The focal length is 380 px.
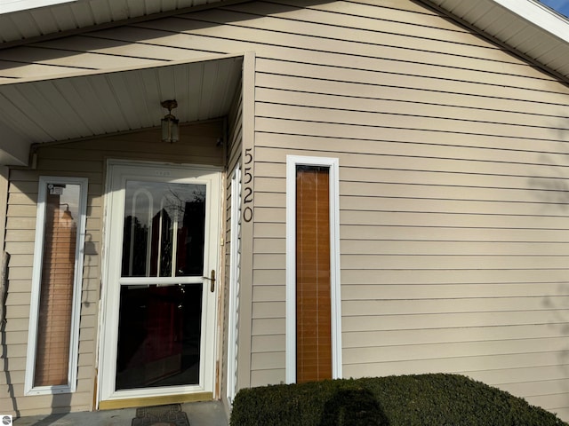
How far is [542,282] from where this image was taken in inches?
119

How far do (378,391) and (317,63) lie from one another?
2196mm

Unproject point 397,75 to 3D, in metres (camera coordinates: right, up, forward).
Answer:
(0.86, 1.04, 2.87)

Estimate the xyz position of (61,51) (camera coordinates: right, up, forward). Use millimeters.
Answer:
(-1294, 942, 2201)

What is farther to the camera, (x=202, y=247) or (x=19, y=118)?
(x=202, y=247)

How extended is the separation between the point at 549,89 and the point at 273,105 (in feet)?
7.95

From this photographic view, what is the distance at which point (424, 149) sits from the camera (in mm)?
2879

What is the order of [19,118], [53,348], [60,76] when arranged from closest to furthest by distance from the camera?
[60,76]
[19,118]
[53,348]

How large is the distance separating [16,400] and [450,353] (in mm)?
3325

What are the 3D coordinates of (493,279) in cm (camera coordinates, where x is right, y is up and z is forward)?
(161, -51, 292)

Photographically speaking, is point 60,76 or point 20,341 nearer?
point 60,76

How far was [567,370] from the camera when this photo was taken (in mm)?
3010

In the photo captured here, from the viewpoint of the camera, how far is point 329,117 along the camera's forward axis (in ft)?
8.89

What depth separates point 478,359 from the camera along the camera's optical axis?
2.83 meters

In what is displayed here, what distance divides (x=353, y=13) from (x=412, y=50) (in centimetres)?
53

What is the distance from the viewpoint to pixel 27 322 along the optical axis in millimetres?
3006

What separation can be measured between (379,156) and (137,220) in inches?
82.6

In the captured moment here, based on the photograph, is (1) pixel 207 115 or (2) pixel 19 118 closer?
(2) pixel 19 118

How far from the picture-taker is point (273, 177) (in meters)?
2.55

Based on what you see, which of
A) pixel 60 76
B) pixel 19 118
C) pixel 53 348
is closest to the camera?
pixel 60 76

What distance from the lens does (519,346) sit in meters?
2.92

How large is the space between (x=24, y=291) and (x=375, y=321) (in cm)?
274

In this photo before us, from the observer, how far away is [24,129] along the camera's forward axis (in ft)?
9.13
